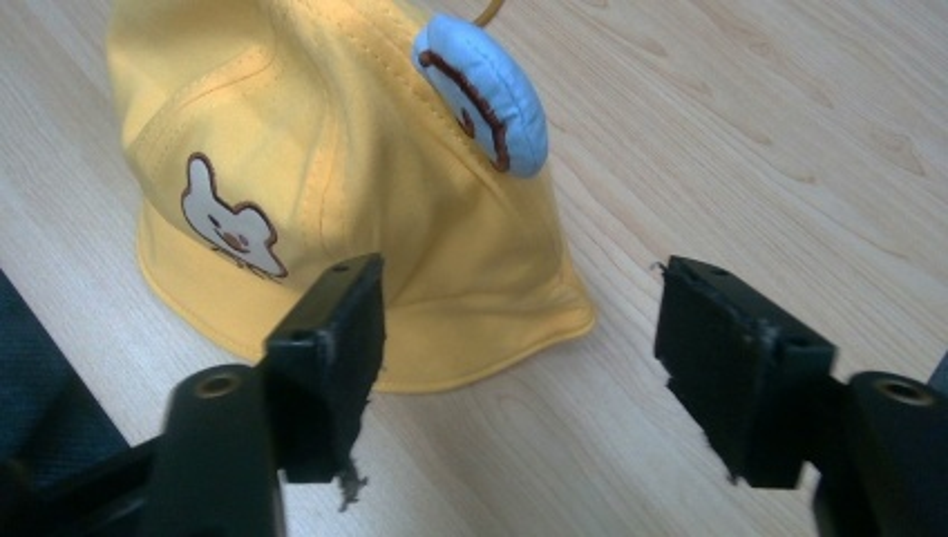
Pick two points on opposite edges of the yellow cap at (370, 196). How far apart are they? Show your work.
Actual span ≈ 14.6 cm
Opposite edges: (144, 196), (553, 196)
Span in pixels = 553 - 144 = 409 px
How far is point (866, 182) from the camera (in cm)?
29.2
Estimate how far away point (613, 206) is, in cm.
26.5
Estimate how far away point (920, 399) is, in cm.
6.1
